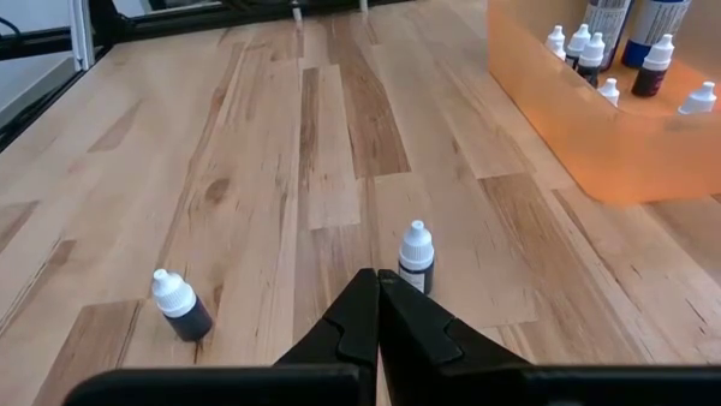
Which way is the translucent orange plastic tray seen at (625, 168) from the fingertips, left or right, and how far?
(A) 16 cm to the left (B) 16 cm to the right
(B)
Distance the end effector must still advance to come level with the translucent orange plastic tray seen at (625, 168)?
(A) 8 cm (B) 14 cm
(B)
